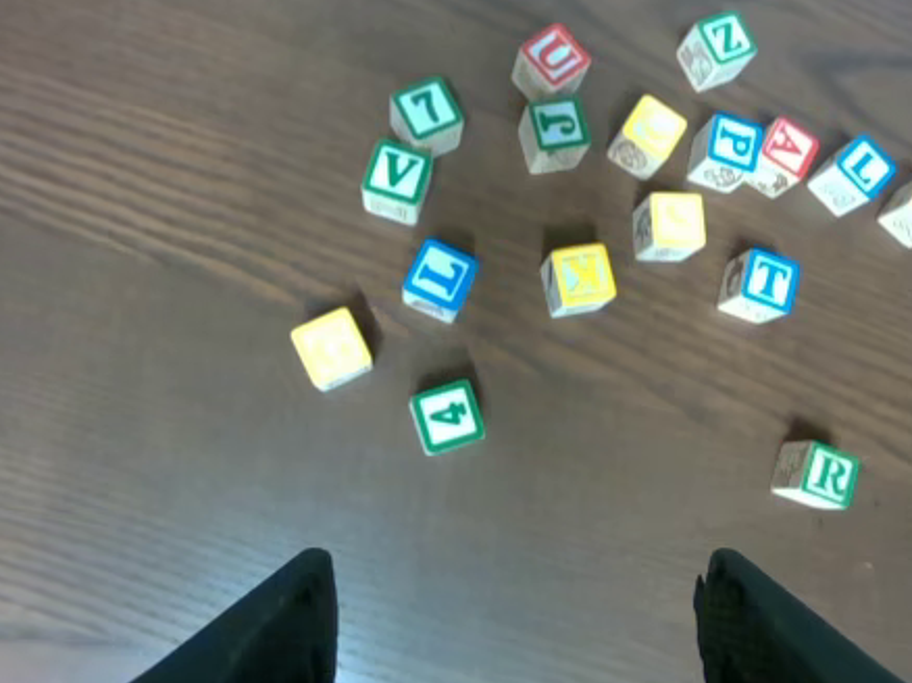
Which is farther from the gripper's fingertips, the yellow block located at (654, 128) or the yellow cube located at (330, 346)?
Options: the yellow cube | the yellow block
the yellow block
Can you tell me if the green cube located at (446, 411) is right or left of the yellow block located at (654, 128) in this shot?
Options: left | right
left
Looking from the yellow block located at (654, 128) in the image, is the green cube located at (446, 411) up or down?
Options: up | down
down
